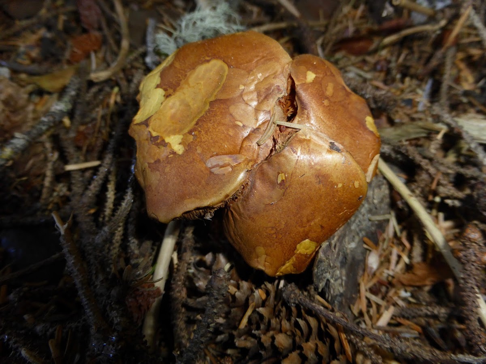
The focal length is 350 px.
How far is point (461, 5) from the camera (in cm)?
17.9
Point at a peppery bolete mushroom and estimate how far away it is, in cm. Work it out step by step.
Position in the image: (253, 146)
Edges: (143, 82), (359, 204)
Size in the image = sqrt((359 - 143)**2 + (204 - 82)**2) = 248 px
Real size ~ 8.3 cm
Depth = focal length * real size / size in the image = 350 * 8.3 / 248 = 11.7 cm
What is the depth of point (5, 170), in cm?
16.4
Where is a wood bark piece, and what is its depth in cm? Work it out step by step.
Position in the image: (350, 249)
Edges: (327, 300), (383, 178)
Size in the image = sqrt((383 - 327)**2 + (300 - 178)**2) = 134 px
Real size ~ 5.5 cm
Depth = focal length * real size / size in the image = 350 * 5.5 / 134 = 14.4 cm
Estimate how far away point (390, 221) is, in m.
0.161
